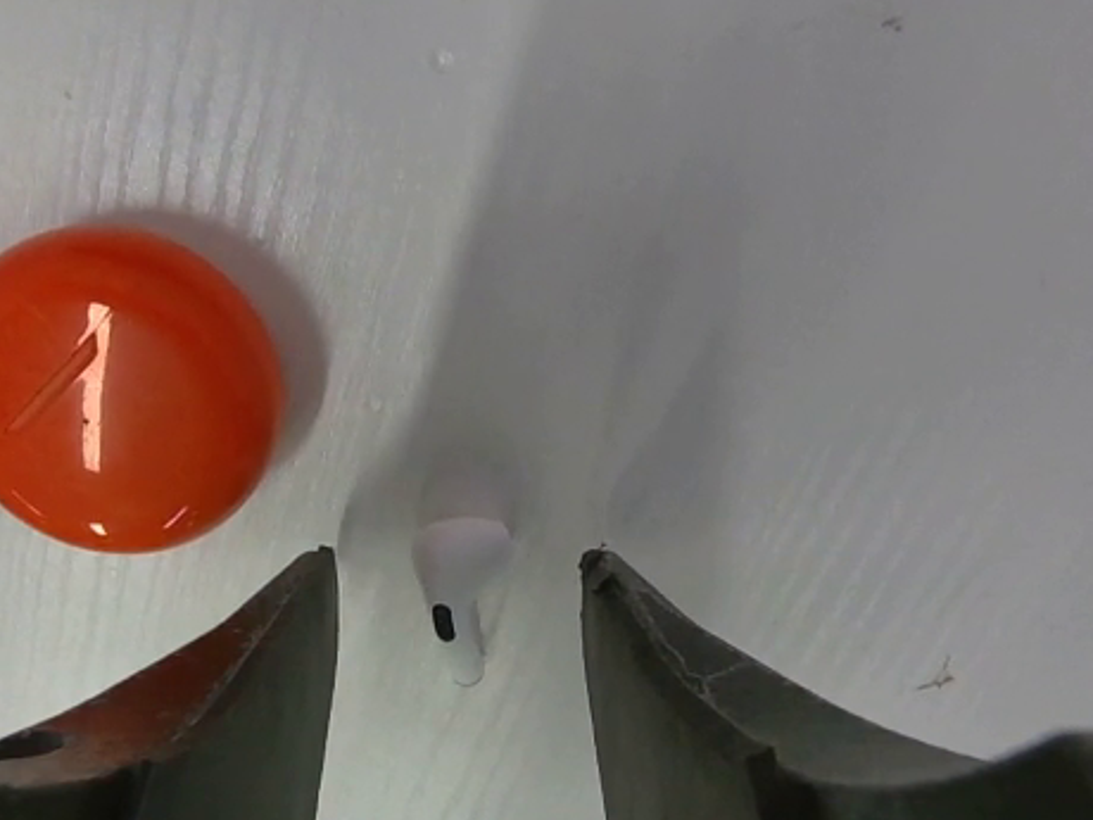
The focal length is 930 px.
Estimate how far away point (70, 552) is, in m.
0.160
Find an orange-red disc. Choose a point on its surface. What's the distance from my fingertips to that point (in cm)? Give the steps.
Where the fingertips would meet: pixel (459, 569), depth ~ 14.9 cm
Orange-red disc: pixel (108, 376), depth ~ 12.7 cm
Ahead = object depth - fingertip depth = 12.7 - 14.9 = -2.2 cm
Right of the fingertips ~ -4.8 cm
Down from the fingertips ~ -2.9 cm
Total distance = sqrt(ahead**2 + right**2 + down**2) = sqrt((-2.2)**2 + (-4.8)**2 + (-2.9)**2) = 6.0 cm
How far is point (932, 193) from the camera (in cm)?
13.2
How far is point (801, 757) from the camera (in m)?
0.070
